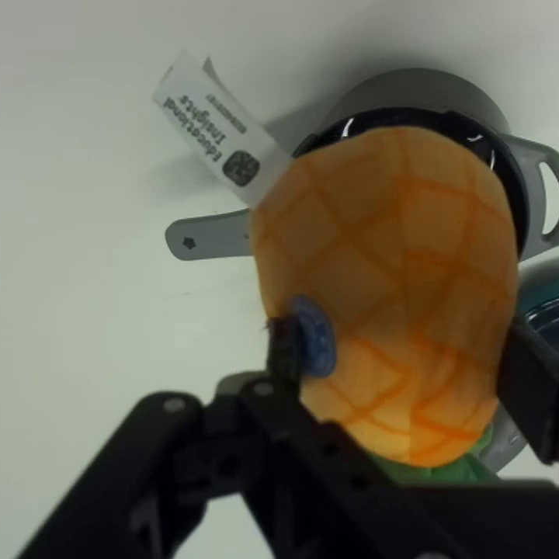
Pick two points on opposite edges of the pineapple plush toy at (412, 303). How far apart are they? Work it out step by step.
True span: about 7.2 cm
Endpoints: (262, 303), (515, 303)
Span in the image = 515 - 262 = 253 px
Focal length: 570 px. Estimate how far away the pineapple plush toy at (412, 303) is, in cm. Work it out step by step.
Depth = focal length * true span / span in the image = 570 * 7.2 / 253 = 16.2 cm
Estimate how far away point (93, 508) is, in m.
0.089
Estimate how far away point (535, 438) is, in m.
0.140
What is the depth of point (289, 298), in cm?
16.2
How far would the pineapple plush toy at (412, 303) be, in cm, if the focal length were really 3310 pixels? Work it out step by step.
Depth = focal length * true span / span in the image = 3310 * 7.2 / 253 = 94.2 cm
